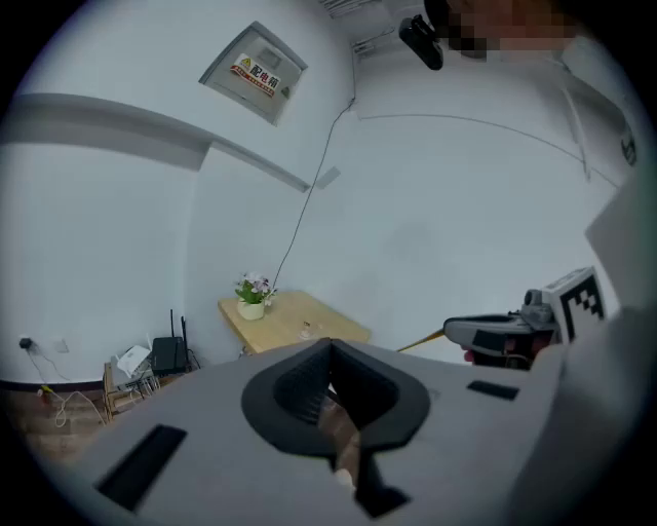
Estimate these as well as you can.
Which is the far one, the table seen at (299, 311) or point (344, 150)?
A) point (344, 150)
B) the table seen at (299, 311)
A
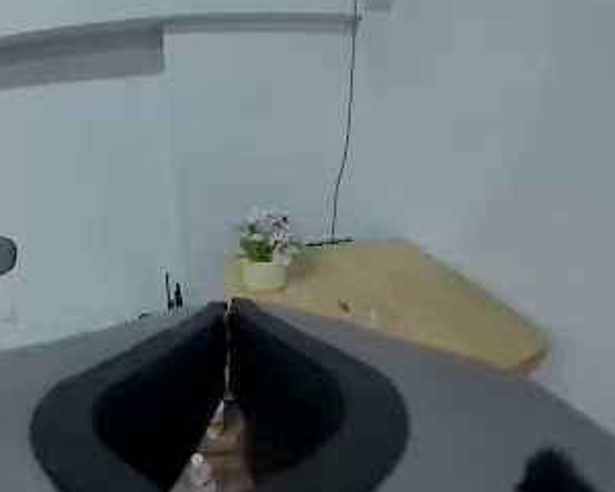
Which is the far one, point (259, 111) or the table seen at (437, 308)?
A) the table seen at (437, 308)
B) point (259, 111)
B
